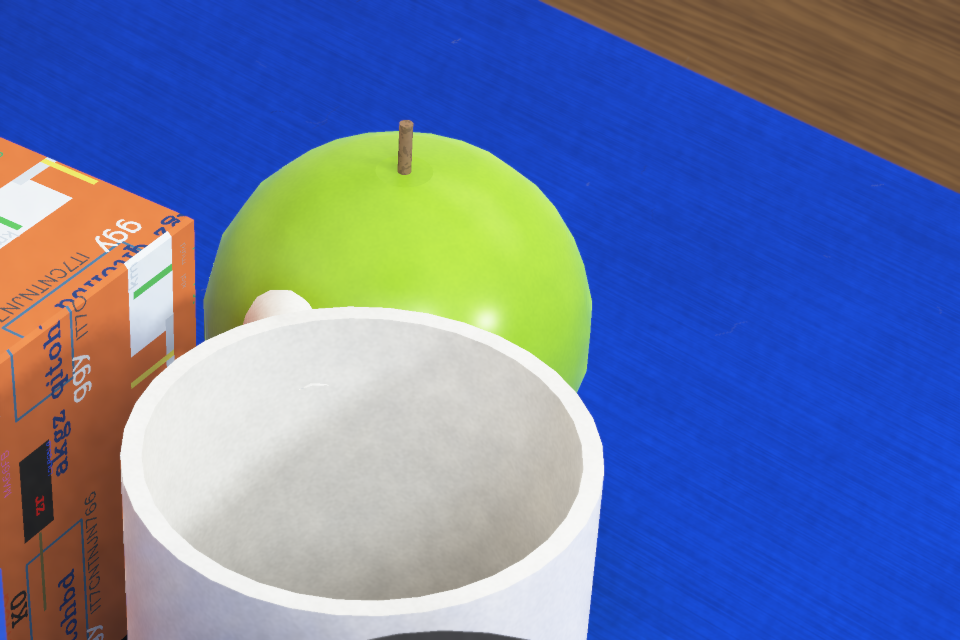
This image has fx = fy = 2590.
Input: So how much further back is point (642, 164) than the mug near (358, 483), then? Tell me briefly.
Output: From the camera, point (642, 164) is more distant than the mug near (358, 483) by 17.6 cm.
Input: Estimate depth: point (202, 256). Tell me briefly.
Output: In camera coordinates, point (202, 256) has a depth of 55.8 cm.
Input: How far off is point (95, 555) from the mug near (358, 483)? Tell me briefly.
Output: The direct distance between the mug near (358, 483) and point (95, 555) works out to 5.3 cm.
Input: How far away from the viewer does point (331, 273) sit? Tell me briefly.
Output: Seen from the camera, point (331, 273) lies at a depth of 45.4 cm.
Input: I need to know: is point (158, 255) over 60 cm from the camera?
Output: no
Input: Does point (494, 123) lie beyond 27 cm of the camera?
Output: yes
Input: Distance between point (642, 164) and point (331, 273) please
Tell me briefly.
Output: The distance of point (642, 164) from point (331, 273) is about 15.8 cm.
